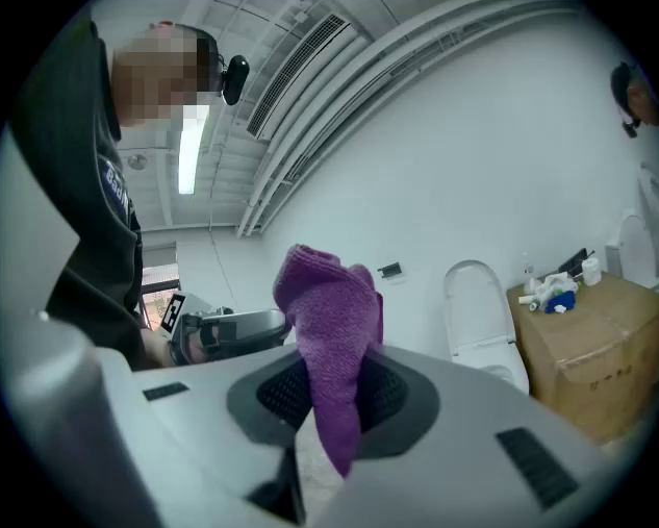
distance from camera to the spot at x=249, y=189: 80 in.
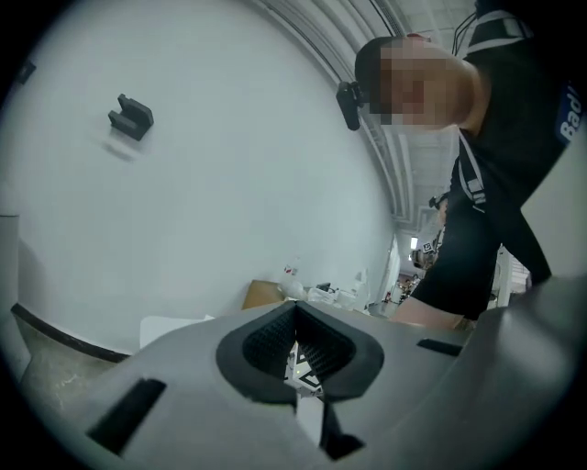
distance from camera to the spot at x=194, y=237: 20 in.
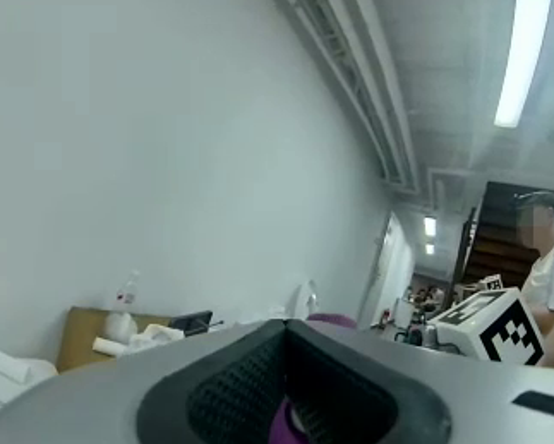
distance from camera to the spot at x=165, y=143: 39 in.
